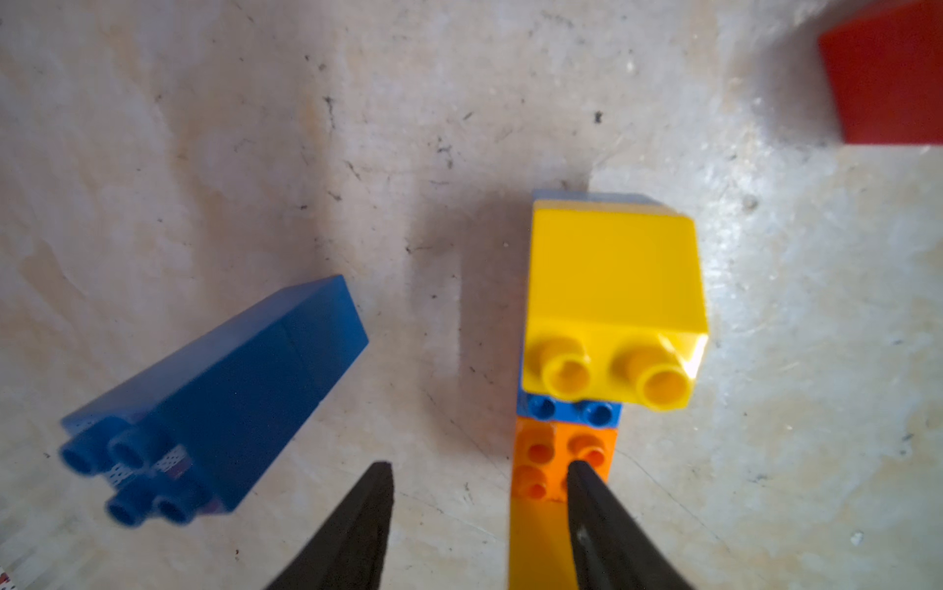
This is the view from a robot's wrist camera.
Prompt: If a robot told to pick up whichever of the tall blue plastic brick located at 184,435 or the tall blue lego brick located at 597,414 is on the right grabbed the wrong one, which did it grab?
Response: The tall blue plastic brick

Prompt: Were the tall blue plastic brick located at 184,435 dragged directly away from the gripper, would it drift right or left in this view?
Response: Left

Prompt: Of the yellow brick located at 617,318 and the tall blue lego brick located at 597,414, is the tall blue lego brick located at 597,414 the one that isn't nearer the camera?
Response: Yes

